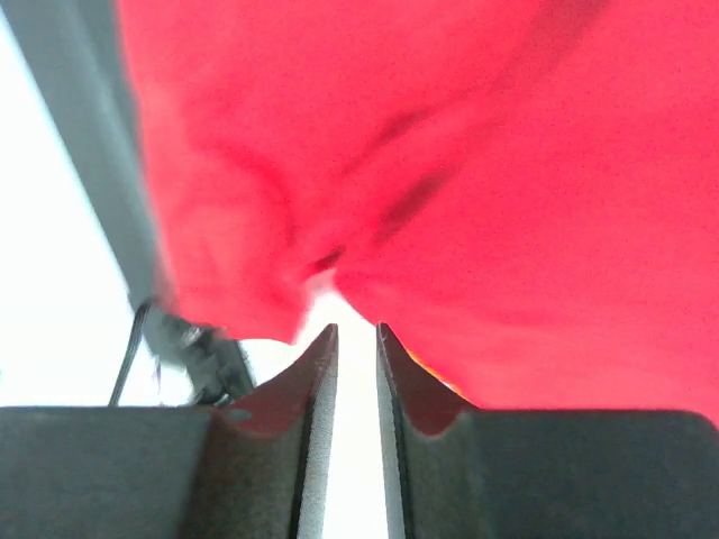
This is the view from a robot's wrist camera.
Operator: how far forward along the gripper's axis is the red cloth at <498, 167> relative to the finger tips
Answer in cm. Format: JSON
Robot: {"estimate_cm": 8.3}
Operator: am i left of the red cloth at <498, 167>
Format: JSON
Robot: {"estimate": true}
